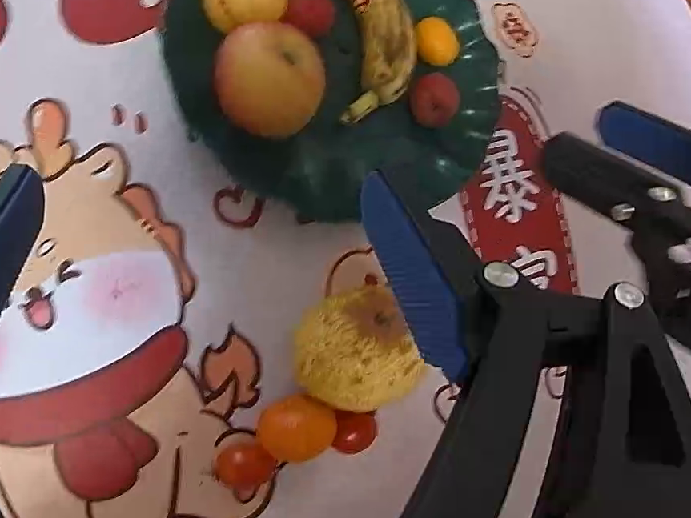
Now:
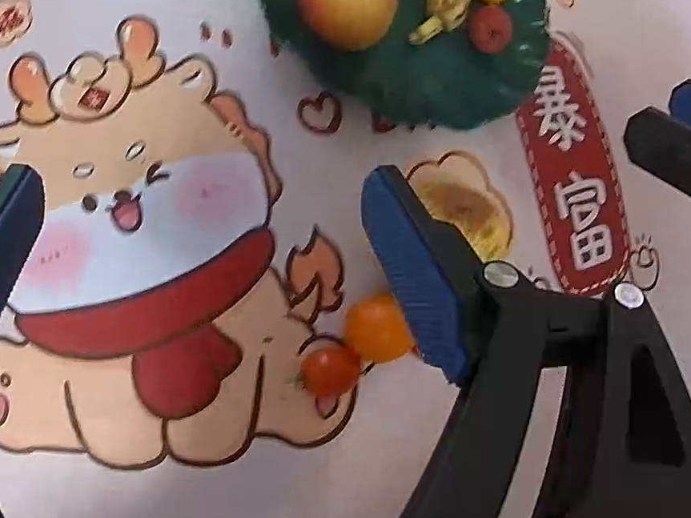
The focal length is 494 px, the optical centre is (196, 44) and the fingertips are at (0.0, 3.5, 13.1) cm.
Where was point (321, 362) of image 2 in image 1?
[235, 458]
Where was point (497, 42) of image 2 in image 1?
[440, 114]
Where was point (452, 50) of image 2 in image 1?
[390, 127]
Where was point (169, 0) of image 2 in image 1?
[82, 79]
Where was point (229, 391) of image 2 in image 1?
[148, 478]
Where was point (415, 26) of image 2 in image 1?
[347, 104]
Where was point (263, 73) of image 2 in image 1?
[179, 162]
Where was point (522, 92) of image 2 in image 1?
[466, 168]
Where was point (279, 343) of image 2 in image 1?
[194, 436]
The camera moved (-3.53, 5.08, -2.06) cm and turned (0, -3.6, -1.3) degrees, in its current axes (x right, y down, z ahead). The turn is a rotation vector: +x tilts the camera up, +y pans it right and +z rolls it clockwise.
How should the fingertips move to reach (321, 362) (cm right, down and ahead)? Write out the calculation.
In image 1: (235, 458)
Lens distortion: too large to triangulate
Depth by eye ≈ 19.6 cm
Right of the camera ≈ 6.0 cm
Down from the camera ≈ 15.3 cm
From the fingertips = (right, down, depth) - fingertips = (6.0, 15.3, 19.6) - (0.0, 3.5, 13.1) = (6.0, 11.8, 6.5) cm
Would closing now pinch that exact spot? no
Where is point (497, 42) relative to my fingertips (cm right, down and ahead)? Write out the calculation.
In image 1: (440, 114)
Lens distortion: too large to triangulate
Depth by eye ≈ 29.5 cm
Right of the camera ≈ 20.8 cm
Down from the camera ≈ -0.2 cm
From the fingertips = (right, down, depth) - fingertips = (20.8, -0.2, 29.5) - (0.0, 3.5, 13.1) = (20.8, -3.7, 16.4) cm
Would closing now pinch that exact spot? no
